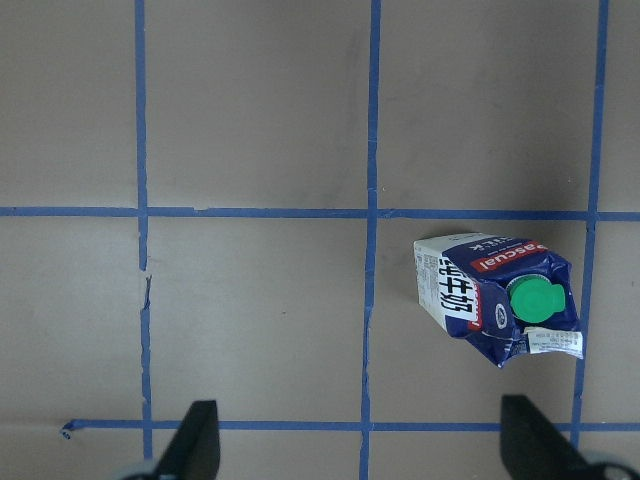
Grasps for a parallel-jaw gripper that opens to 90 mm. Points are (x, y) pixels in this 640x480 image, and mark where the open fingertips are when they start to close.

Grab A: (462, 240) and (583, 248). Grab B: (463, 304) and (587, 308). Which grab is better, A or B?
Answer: B

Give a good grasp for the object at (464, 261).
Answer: [[463, 350], [581, 315]]

